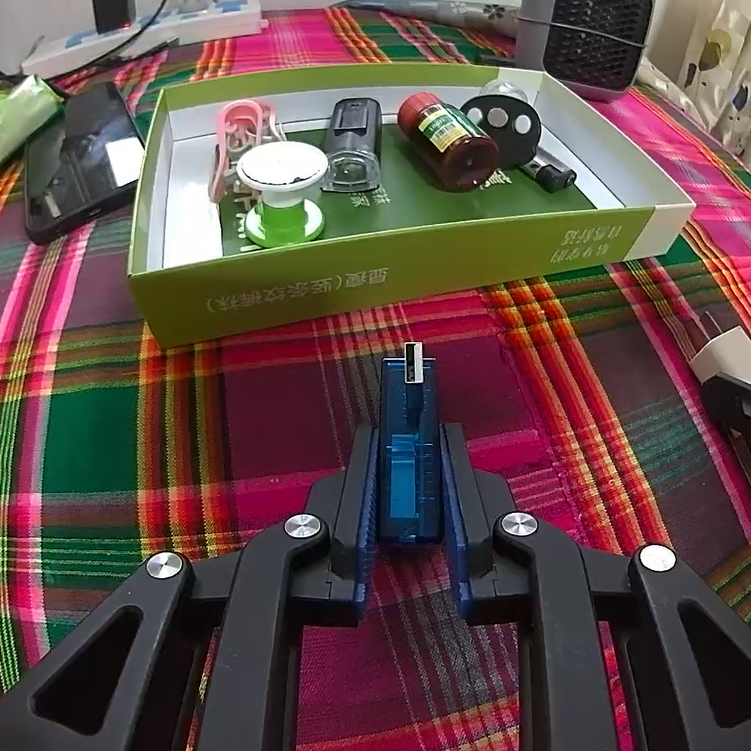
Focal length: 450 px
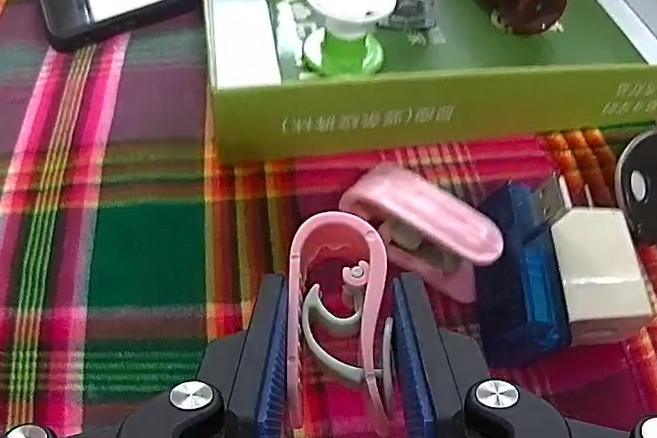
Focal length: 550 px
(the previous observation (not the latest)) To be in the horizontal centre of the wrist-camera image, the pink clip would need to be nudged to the right.
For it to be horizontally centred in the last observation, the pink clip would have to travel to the left.
